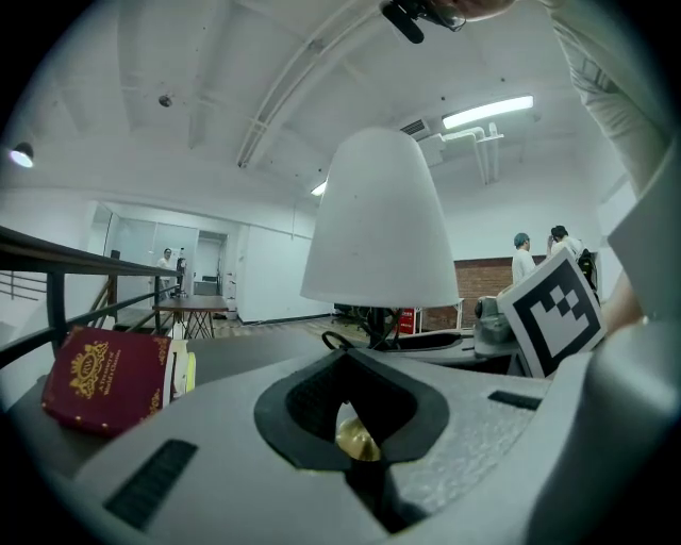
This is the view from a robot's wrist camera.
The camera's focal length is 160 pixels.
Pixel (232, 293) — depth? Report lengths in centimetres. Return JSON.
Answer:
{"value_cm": 392.0}
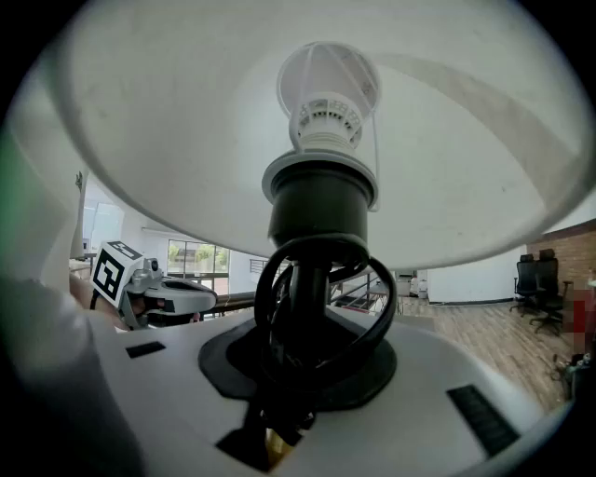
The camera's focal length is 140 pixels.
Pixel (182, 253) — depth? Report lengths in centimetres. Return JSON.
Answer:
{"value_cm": 606.0}
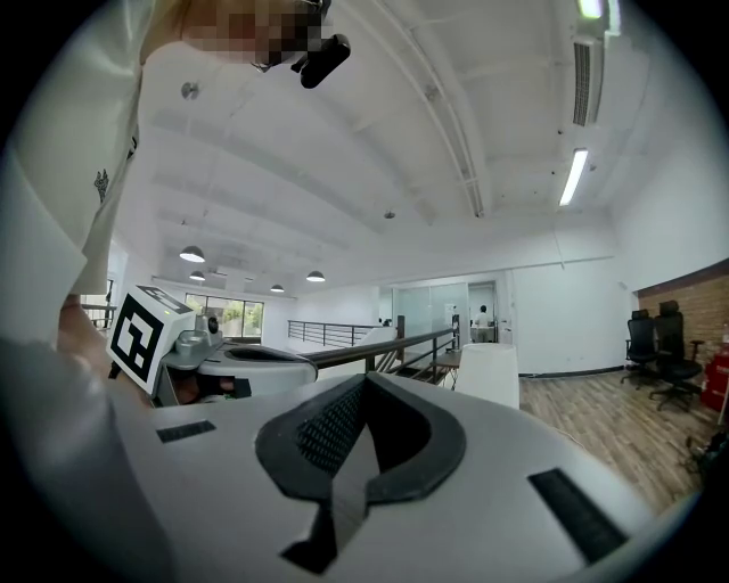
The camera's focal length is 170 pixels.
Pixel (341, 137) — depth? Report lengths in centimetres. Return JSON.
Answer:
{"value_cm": 203.8}
